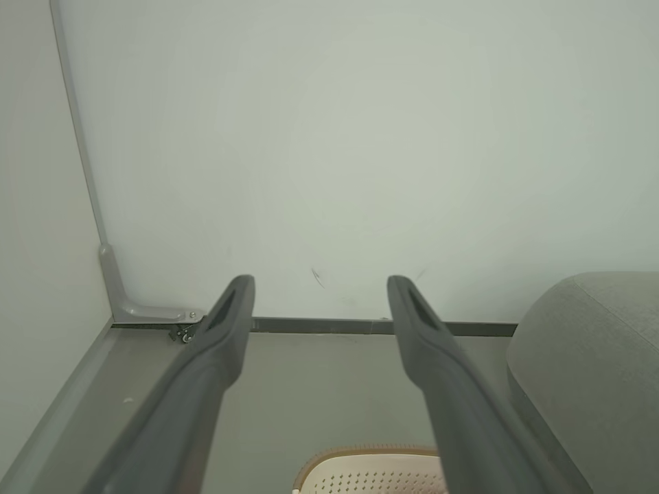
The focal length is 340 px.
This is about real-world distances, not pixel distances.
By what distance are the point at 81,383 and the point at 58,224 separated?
34.4 cm

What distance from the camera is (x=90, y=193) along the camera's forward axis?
0.692 metres

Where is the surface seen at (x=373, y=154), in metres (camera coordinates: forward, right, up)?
(0.727, 0.096, 0.200)

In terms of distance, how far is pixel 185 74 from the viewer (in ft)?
2.067

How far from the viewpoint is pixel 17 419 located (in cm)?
50.6

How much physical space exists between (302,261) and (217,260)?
8.08 inches

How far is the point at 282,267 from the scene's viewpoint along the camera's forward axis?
84.0 centimetres

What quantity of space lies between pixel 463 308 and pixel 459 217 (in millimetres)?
280

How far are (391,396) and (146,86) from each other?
2.704 ft

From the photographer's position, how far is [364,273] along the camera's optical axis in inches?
34.06

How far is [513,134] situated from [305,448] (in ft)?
2.531

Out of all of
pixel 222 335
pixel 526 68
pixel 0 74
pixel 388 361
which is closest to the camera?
pixel 222 335

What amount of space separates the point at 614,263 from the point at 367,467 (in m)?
0.878

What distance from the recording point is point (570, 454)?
54.7 cm

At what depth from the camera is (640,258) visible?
90.3cm

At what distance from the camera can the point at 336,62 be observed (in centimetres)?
64.0

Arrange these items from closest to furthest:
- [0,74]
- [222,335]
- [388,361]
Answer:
[222,335]
[0,74]
[388,361]

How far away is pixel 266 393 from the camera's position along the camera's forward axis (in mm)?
747

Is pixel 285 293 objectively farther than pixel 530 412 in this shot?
Yes

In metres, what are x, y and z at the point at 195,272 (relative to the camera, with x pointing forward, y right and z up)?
(0.824, -0.326, -0.061)

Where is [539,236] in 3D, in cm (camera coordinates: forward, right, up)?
(84.8, 53.1, 2.7)
